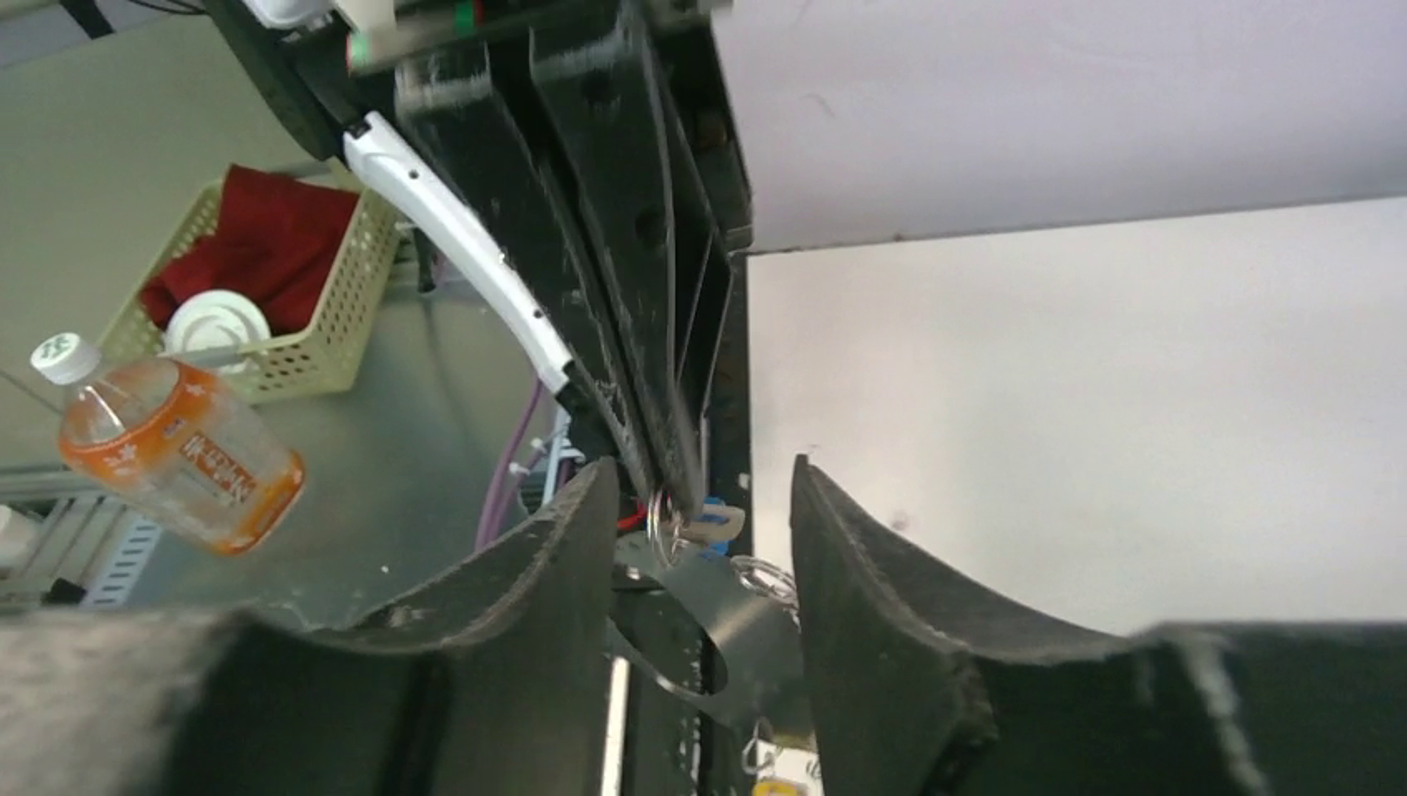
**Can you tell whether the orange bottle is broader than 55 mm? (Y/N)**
Y.

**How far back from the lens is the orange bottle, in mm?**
478 mm.

